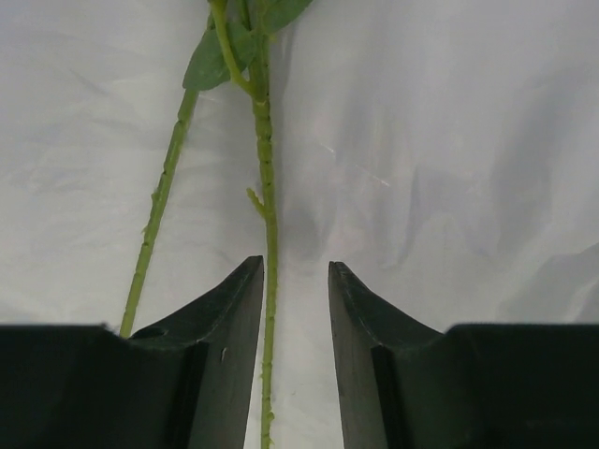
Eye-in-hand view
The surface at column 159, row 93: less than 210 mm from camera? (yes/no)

Yes

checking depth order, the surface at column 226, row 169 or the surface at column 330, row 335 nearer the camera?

surface at column 226, row 169

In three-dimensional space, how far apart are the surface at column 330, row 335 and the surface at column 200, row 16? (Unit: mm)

159

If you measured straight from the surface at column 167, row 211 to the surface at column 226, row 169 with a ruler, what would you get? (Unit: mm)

34

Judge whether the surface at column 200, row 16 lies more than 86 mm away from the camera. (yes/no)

Yes

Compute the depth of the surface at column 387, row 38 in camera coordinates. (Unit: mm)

145

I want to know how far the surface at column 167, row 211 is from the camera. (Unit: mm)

166

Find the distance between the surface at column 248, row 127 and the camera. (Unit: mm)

155

